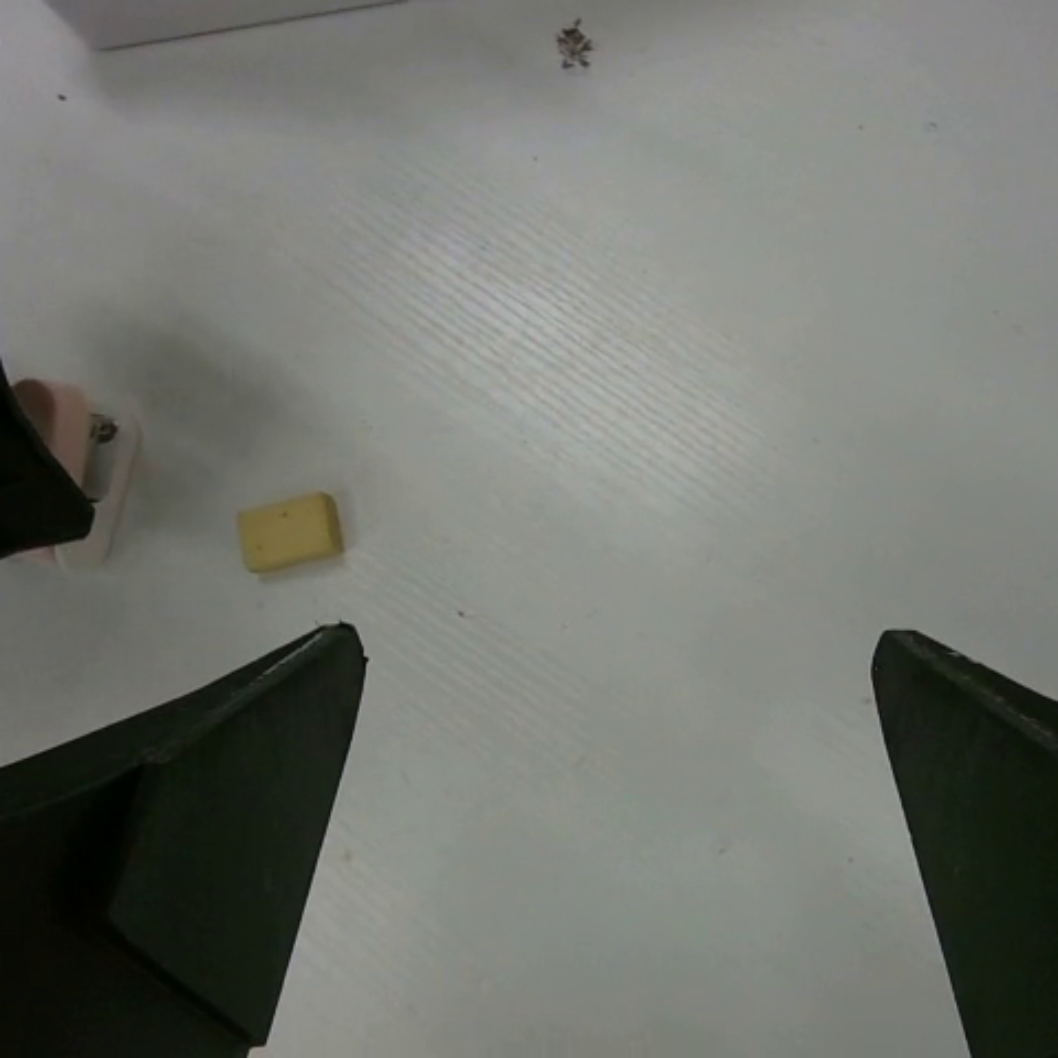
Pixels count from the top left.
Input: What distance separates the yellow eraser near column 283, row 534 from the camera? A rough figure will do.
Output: That's 30 centimeters.
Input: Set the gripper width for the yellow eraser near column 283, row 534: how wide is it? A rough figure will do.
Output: Somewhere near 2 centimeters.
